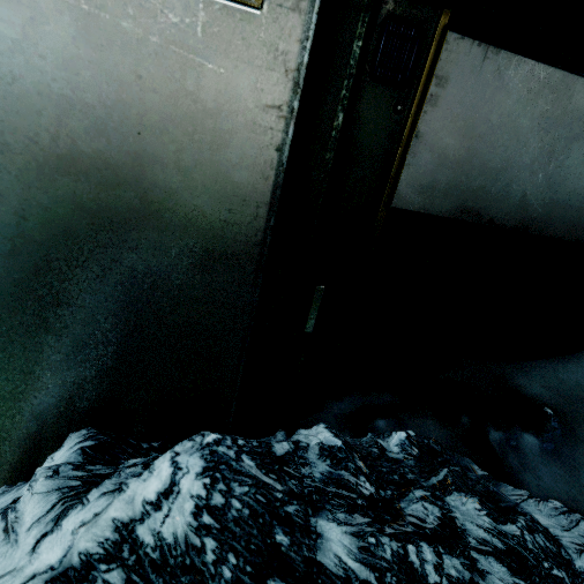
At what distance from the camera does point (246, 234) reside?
1.33 metres

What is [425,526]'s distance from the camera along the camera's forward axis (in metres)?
1.01

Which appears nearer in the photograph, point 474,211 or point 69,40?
point 69,40

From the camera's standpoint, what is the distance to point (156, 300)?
53.7 inches

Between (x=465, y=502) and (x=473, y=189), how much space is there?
1091mm

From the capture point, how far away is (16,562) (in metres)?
0.70

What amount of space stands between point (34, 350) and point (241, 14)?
1.33 metres

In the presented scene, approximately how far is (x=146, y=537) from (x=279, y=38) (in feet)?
4.22

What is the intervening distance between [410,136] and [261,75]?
0.55 m

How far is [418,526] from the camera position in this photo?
100cm

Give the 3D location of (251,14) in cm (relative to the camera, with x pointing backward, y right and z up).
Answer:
(-104, -12, 80)

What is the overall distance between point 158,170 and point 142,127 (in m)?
0.13

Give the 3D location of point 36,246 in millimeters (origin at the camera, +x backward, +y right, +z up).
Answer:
(-1193, -847, 152)

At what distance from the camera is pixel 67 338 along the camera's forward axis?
1357 mm

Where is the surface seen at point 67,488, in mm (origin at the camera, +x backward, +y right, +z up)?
(-876, -538, -468)

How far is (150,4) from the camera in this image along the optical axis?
983 mm

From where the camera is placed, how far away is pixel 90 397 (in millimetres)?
1490

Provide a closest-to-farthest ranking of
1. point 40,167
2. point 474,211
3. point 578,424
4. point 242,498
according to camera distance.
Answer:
point 242,498
point 40,167
point 474,211
point 578,424

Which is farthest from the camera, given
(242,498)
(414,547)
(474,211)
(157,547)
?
(474,211)

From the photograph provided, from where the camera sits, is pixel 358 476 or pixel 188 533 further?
pixel 358 476

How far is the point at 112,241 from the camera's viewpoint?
1238 mm

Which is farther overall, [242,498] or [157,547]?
[242,498]

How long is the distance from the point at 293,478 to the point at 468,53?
1.40 m
